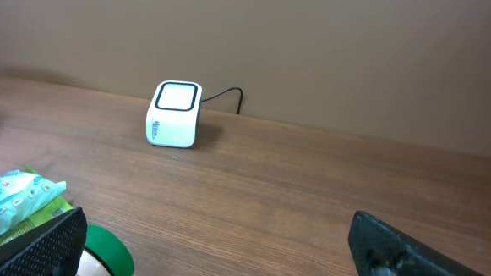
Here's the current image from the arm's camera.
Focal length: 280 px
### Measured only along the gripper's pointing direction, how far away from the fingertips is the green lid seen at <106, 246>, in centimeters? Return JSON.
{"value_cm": 9.2}

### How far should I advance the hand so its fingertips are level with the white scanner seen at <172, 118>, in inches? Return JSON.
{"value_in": 14.5}

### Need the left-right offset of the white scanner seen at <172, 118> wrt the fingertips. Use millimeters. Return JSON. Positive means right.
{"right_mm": -82}

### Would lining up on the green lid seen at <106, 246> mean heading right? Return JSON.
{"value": false}

